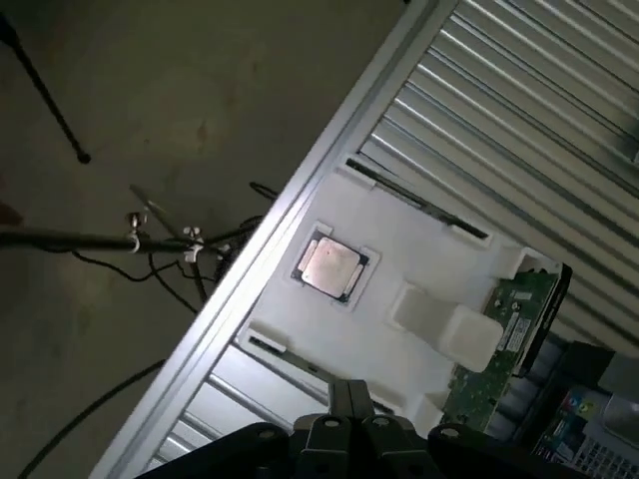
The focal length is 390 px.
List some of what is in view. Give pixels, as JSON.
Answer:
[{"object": "broader green board", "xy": [504, 340]}]

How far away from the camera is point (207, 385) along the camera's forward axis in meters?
0.344

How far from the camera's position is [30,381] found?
118.1 centimetres

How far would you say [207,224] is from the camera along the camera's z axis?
1205 mm

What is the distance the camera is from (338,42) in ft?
4.093

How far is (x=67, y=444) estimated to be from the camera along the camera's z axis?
116.8cm

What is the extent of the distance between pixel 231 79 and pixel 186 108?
0.169 meters

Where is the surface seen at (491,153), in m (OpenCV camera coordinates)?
(0.161, -0.084, 0.363)

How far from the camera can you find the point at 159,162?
1.219 meters

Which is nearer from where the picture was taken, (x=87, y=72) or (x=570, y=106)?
(x=570, y=106)

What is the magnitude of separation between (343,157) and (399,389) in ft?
0.674

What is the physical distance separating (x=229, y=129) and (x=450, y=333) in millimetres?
1156

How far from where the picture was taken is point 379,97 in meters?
0.359

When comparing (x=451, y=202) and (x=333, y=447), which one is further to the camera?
(x=451, y=202)

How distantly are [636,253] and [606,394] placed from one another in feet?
0.475

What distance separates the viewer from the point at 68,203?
120.5cm

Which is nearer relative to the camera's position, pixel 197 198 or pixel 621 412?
pixel 621 412

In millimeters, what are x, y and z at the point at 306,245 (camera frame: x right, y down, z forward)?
(-11, 2, 331)
